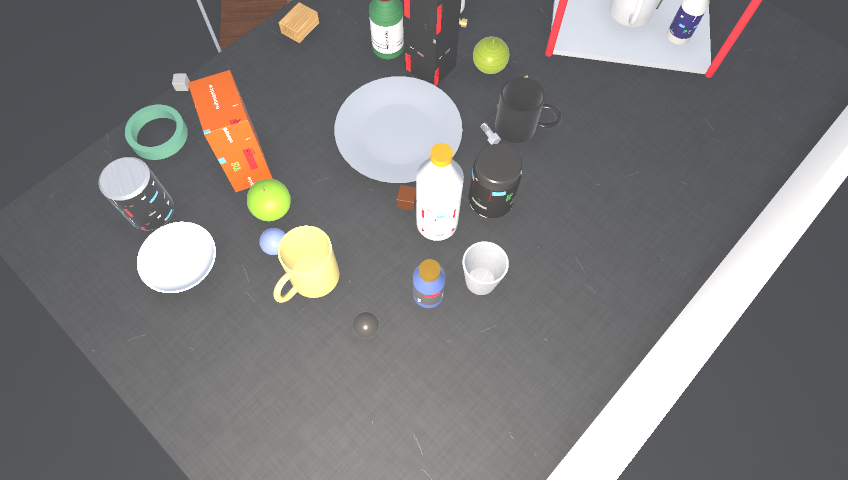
Operator: Checking: how far is the bottle located at (x=428, y=284) from my camera right now?
Robot: about 87.7 cm
Operator: The jar located at (x=495, y=180) nearer to the lens than the block located at (x=299, y=22)?
Robot: yes
Operator: Camera-wise, the box located at (x=229, y=129) or pixel (x=419, y=132), which is closer?
Robot: the box located at (x=229, y=129)
Operator: Would you say pixel (x=422, y=98) or pixel (x=434, y=327) is farther from the camera?
Robot: pixel (x=422, y=98)
Operator: Camera-wise, pixel (x=562, y=420) or pixel (x=678, y=19), which is closer?
Robot: pixel (x=562, y=420)
Operator: Let me know the depth of pixel (x=198, y=231).
Robot: about 97.8 cm
Operator: What is the direct line distance between the box located at (x=229, y=129) and the jar located at (x=495, y=180)?
Robot: about 39.0 cm
